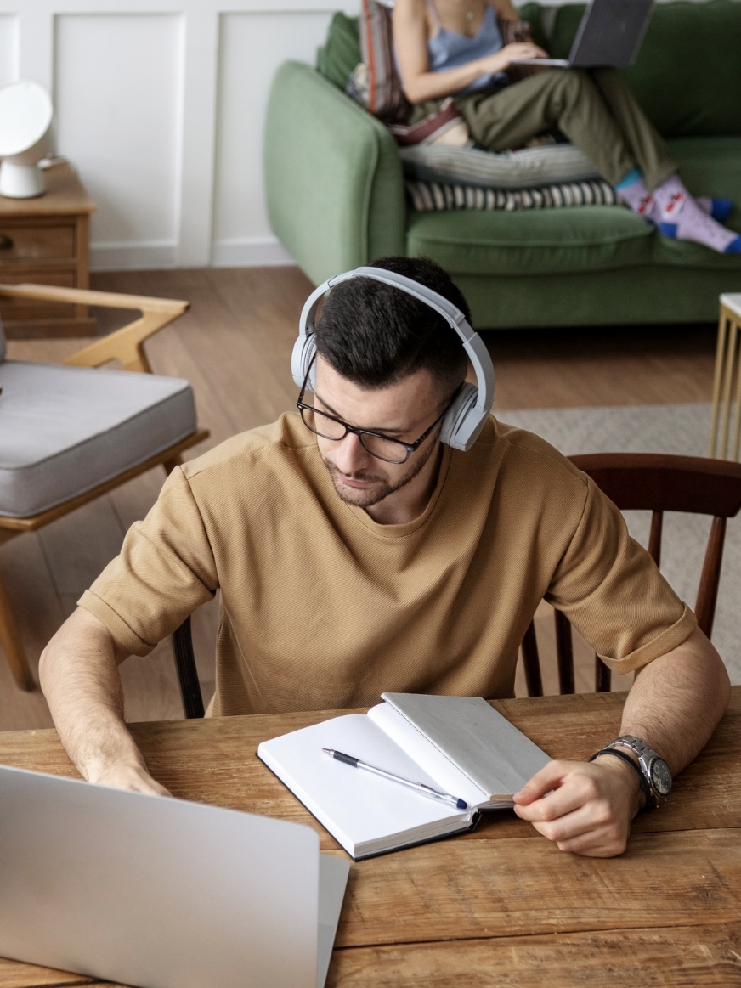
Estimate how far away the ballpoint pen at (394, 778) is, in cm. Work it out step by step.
Edges: (321, 748), (468, 806)
Physical size across the line of sight ~ 13.9 cm
Apparent size = sqrt((468 - 321)**2 + (806 - 748)**2) = 158 px
Focal length ~ 1420 px
Distance = focal length * physical size / apparent size = 1420 * 13.9 / 158 = 124.9 cm
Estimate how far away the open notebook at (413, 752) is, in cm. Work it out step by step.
Edges: (258, 748), (548, 761)
Physical size across the line of sight ~ 26.2 cm
Apparent size = sqrt((548 - 258)**2 + (761 - 748)**2) = 290 px
Distance = focal length * physical size / apparent size = 1420 * 26.2 / 290 = 128.3 cm
